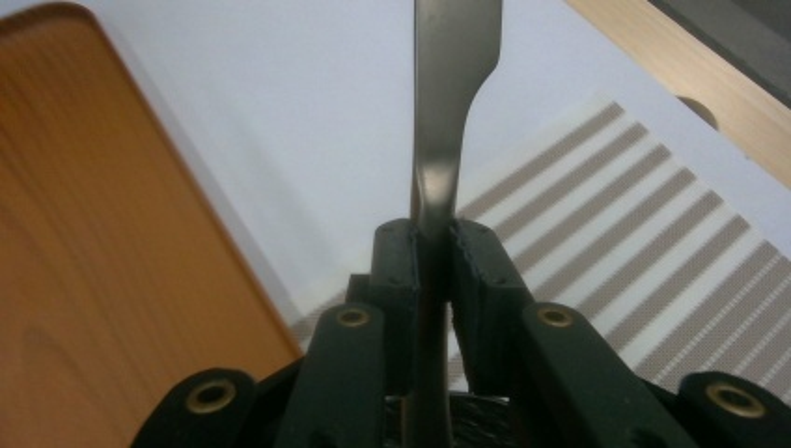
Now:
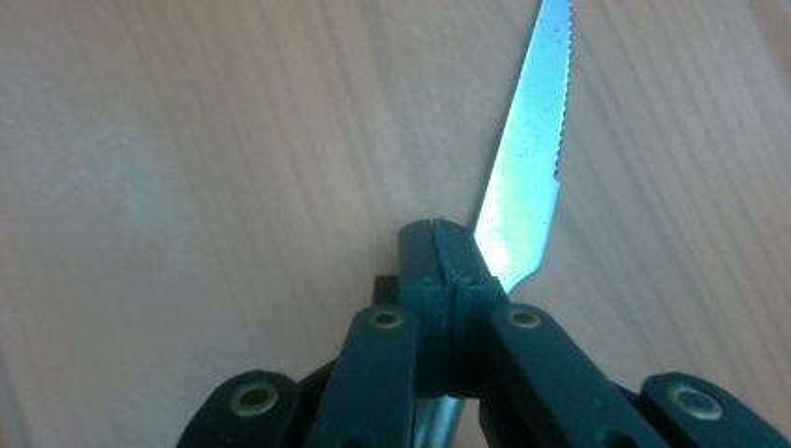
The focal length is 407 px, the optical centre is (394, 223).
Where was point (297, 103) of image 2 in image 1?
out of view
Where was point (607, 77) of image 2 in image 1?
[103, 280]
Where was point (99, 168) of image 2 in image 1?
out of view
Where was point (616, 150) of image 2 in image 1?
[105, 317]
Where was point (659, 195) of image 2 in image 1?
[129, 335]
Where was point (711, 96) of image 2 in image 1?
[162, 276]
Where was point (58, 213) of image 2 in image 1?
out of view
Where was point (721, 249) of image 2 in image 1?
[164, 357]
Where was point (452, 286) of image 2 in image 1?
on the gripper
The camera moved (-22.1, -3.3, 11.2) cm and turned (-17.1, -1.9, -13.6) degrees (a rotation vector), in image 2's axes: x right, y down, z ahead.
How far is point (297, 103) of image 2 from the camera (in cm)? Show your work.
Same point in image 1: out of view, so can't triangulate
Estimated depth ≈ 11.5 cm
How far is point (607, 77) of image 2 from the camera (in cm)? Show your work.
Same point in image 1: (103, 280)
Lens distortion: small
Corrected for the turn = (103, 280) rotated by (17.1, 1.9, 13.6) degrees = (124, 89)
Disparity in x = 124 - 607 = -483 px
Pixels from centre = 124 - 394 = -270 px
Depth = (focal length × move right - pixels from centre × move ahead) / disparity = (407 × (-22.1) - (-270) × 11.2) / (-483) = (-8994.7 - (-3024)) / (-483) = -5970.7 / (-483) = 12.4 cm
